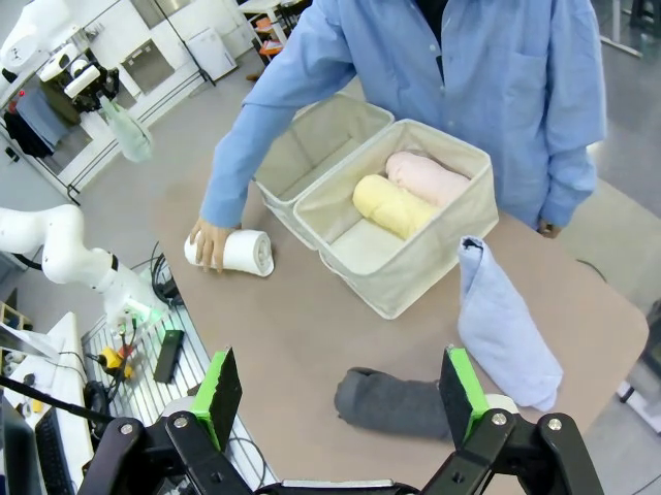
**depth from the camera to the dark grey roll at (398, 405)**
18.0 in

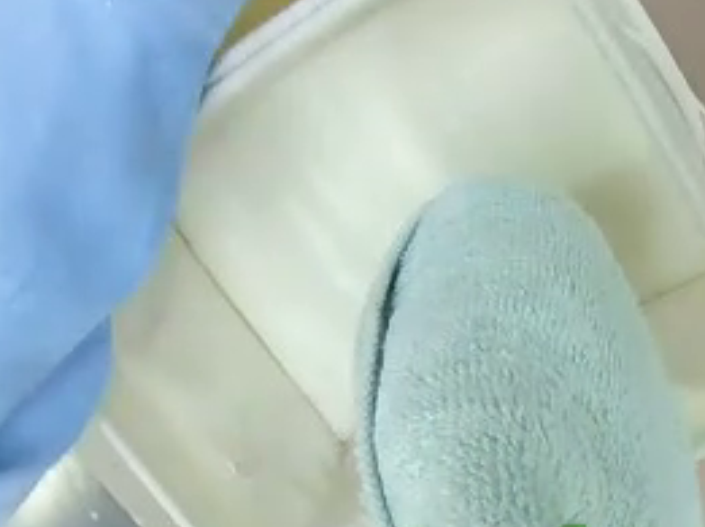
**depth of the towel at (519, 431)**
6.2 in

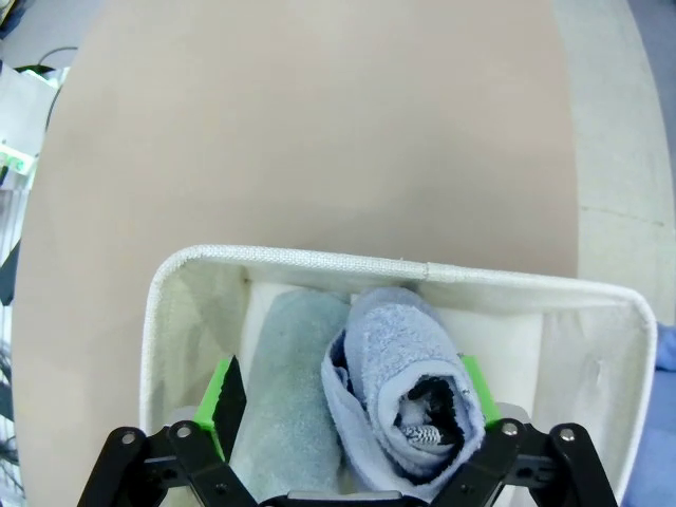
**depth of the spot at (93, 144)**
13.8 in

